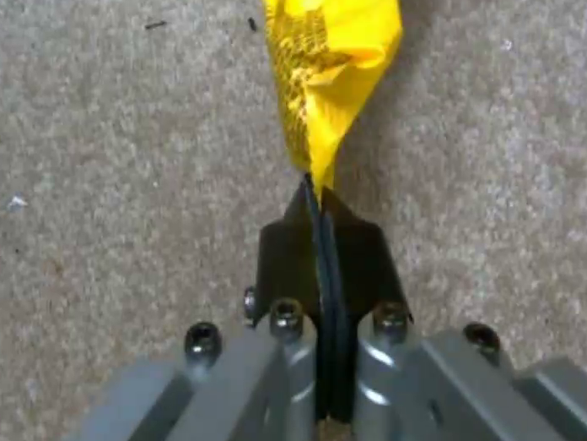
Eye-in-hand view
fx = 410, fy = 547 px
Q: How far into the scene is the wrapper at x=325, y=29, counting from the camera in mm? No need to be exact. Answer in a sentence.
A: From where the picture was taken, the wrapper at x=325, y=29 is about 127 millimetres away.
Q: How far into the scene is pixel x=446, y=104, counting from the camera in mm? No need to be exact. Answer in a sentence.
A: From where the picture was taken, pixel x=446, y=104 is about 157 millimetres away.
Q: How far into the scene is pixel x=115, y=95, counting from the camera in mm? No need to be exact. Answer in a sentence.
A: From where the picture was taken, pixel x=115, y=95 is about 148 millimetres away.
